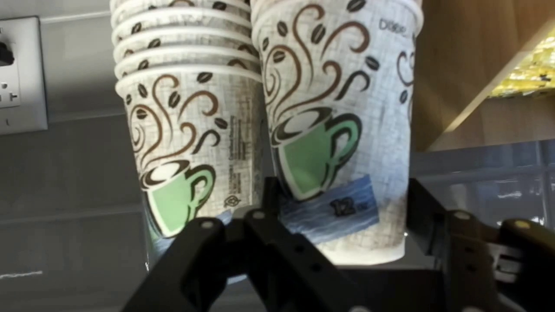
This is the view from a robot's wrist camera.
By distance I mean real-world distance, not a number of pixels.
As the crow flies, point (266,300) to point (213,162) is 7.2 cm.
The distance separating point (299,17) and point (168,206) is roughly 10.5 cm.
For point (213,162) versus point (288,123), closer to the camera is point (288,123).
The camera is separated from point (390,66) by 12.8 cm.
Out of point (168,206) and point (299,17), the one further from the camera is point (168,206).
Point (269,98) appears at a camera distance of 14.4 cm.
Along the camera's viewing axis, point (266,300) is 10.9 cm out.
